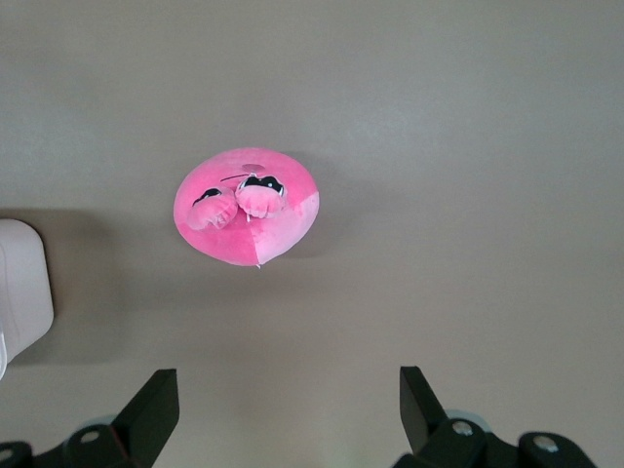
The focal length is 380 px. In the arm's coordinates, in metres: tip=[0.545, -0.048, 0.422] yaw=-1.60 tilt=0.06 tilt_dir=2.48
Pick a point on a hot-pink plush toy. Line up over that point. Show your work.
Hot-pink plush toy: at (246, 205)
Where the gripper would land: (313, 229)
Gap right in the picture ≈ -0.066 m
Gap up in the picture ≈ 0.054 m
Picture right, in the arm's axes = (cos(yaw), sin(yaw)) = (cos(-1.60), sin(-1.60)) = (-0.029, -1.000)
Picture up, in the arm's axes = (-sin(yaw), cos(yaw)) = (1.000, -0.029)
Move = gap right × picture right + gap up × picture up = -0.066 × (-0.029, -1.000) + 0.054 × (1.000, -0.029) = (0.056, 0.064) m
New position = tip + move = (0.545, -0.048) + (0.056, 0.064) = (0.601, 0.016) m
Length of the move = √(0.056² + 0.064²) = 0.085 m
Lined up to begin with (within 0.02 m)? 0.085 ≥ 0.02, so no
